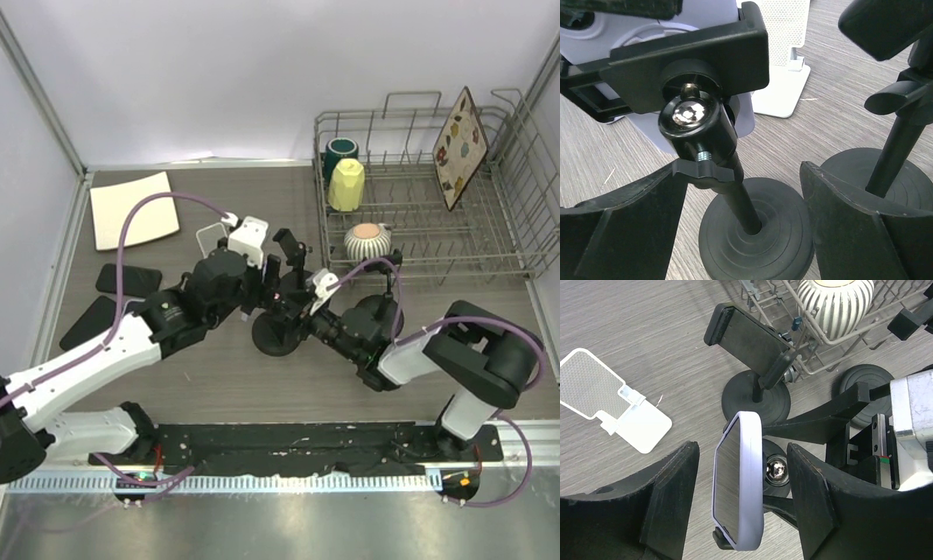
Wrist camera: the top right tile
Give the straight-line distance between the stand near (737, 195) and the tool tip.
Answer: 2.0cm
